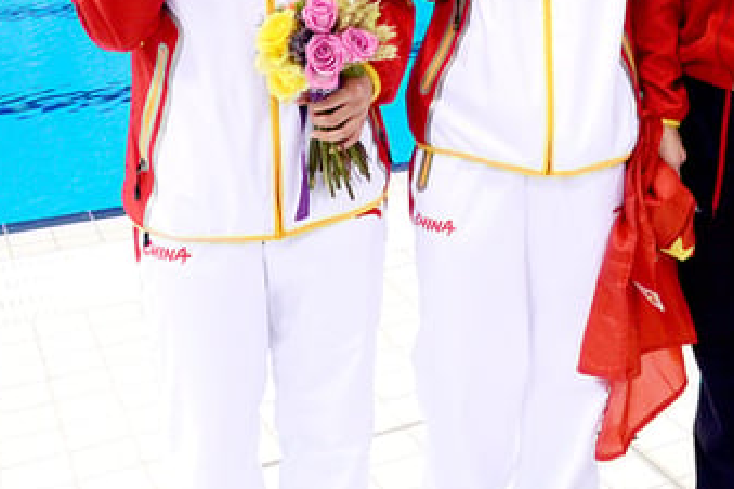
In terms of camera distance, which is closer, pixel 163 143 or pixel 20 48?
pixel 163 143

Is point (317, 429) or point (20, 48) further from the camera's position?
point (20, 48)

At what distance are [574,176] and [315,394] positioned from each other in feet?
1.58

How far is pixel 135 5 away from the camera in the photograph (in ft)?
4.64

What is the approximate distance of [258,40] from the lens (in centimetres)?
146

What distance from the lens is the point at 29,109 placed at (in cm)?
551

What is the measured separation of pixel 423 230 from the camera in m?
1.71

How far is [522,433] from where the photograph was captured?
1811mm

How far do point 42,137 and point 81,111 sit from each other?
0.40m

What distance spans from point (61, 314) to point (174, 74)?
64.0 inches

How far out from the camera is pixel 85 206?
170 inches

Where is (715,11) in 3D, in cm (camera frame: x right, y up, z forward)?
(51, 34, 164)

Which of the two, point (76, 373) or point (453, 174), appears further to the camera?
point (76, 373)

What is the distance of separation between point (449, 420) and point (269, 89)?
595 millimetres

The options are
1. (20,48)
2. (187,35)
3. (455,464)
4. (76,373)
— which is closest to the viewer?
(187,35)

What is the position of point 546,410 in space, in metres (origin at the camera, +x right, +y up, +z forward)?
(0.28, -0.25, 1.76)

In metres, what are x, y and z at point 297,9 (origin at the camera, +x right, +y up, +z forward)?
(-0.09, 0.30, 1.48)

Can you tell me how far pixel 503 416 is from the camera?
176cm

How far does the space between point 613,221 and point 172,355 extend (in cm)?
66

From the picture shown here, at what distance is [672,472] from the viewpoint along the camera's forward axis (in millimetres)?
2300

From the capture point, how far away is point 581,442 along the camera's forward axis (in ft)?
5.83

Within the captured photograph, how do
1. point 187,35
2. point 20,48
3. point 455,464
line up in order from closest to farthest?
point 187,35
point 455,464
point 20,48

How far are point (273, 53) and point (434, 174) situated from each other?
0.36 meters
